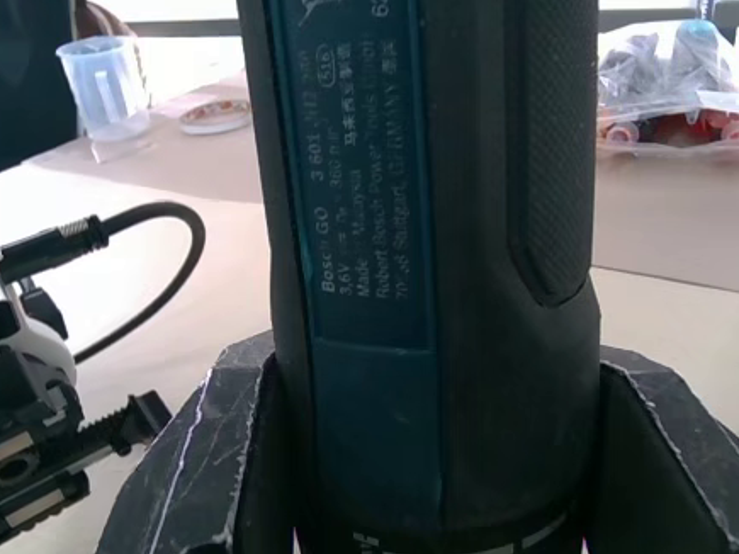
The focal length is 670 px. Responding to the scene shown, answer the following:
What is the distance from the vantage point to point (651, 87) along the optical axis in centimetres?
48.5

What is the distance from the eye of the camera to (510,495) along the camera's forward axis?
2.74 inches

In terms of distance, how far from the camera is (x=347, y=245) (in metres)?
0.064

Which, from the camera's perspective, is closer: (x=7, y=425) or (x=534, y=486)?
(x=534, y=486)

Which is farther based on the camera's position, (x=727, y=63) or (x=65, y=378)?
(x=727, y=63)

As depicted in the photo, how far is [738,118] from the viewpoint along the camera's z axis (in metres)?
0.455

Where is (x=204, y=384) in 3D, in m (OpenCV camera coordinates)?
(-0.018, 0.012, 0.075)

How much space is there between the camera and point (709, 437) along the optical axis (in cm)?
6.5

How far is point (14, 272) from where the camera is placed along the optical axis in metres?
0.209

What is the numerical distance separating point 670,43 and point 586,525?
55.0cm

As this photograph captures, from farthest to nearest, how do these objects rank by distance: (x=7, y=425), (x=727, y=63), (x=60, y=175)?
(x=60, y=175), (x=727, y=63), (x=7, y=425)

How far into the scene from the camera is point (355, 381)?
0.223 ft

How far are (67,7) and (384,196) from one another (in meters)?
1.100

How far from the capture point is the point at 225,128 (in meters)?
0.718

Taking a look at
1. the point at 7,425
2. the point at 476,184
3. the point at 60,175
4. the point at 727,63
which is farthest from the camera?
the point at 60,175

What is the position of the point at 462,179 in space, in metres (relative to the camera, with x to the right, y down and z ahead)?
(0.008, -0.009, 0.060)

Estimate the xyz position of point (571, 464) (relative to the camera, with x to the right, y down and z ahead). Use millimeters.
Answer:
(22, 21, 73)

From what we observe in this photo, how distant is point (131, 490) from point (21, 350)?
0.162 meters

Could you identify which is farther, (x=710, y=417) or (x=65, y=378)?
(x=65, y=378)

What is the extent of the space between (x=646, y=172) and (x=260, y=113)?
1.607 ft

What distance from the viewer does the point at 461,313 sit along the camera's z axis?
6.3 cm
